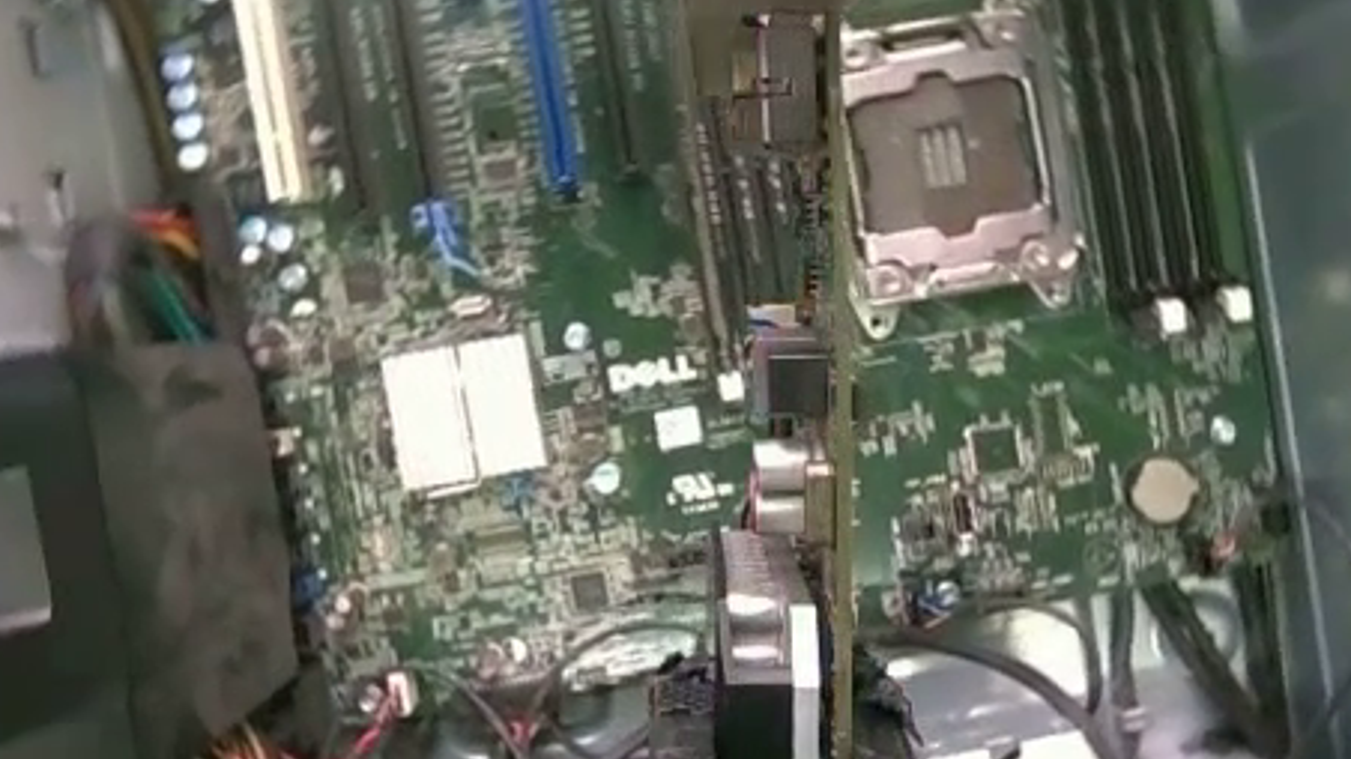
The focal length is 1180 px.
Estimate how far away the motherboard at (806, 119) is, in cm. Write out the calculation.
True span ≈ 30.7 cm
Endpoints: (227, 207), (1212, 59)
Apparent span = sqrt((1212 - 227)^2 + (207 - 59)^2) = 996 px
Distance from the camera = focal length * true span / apparent span = 1180 * 30.7 / 996 = 36.4 cm
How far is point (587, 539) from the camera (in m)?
0.365
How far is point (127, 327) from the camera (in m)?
0.294
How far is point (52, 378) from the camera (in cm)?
24.1
